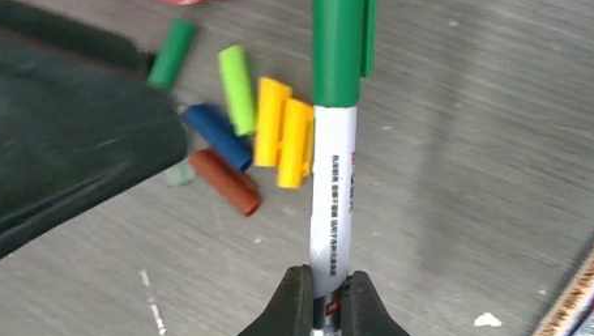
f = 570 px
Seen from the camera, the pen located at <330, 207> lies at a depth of 12.9 cm.
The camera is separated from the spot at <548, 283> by 23.0 cm.
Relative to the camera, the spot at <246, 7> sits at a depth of 28.4 cm.
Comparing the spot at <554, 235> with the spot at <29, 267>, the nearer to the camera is the spot at <554, 235>.
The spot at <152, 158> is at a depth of 10.2 cm.
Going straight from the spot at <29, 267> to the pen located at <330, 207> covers 27.7 cm.
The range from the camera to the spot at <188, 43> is 29.2 cm.
